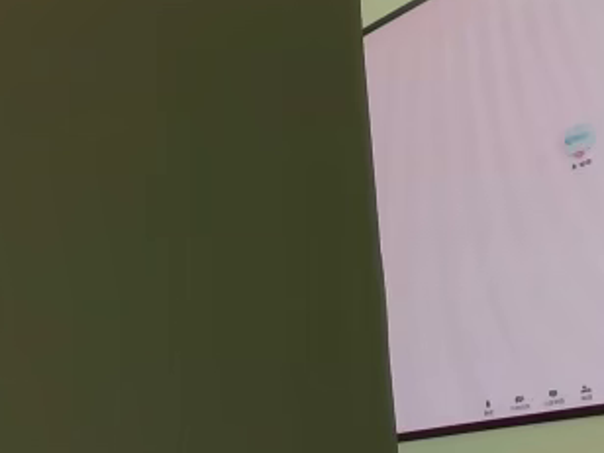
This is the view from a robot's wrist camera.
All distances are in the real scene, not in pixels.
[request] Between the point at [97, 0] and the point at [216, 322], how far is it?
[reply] approximately 153 millimeters
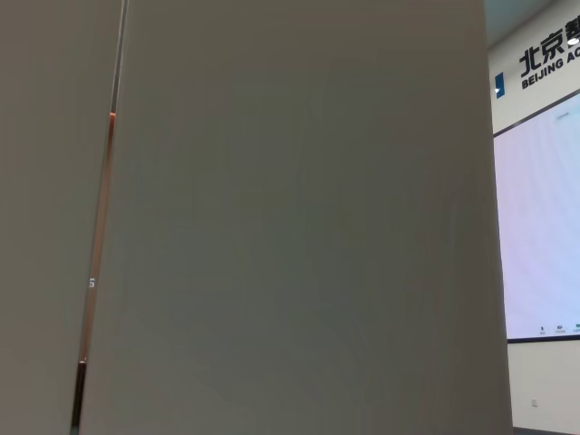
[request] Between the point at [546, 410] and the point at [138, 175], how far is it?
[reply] approximately 5515 millimeters
